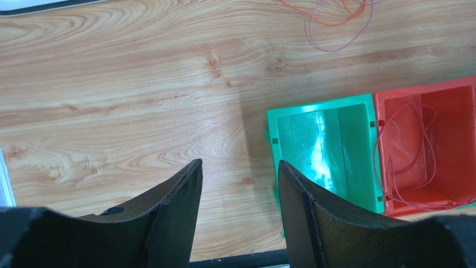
from the fingertips, is the red plastic bin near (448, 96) under 25 inches away
Answer:
yes
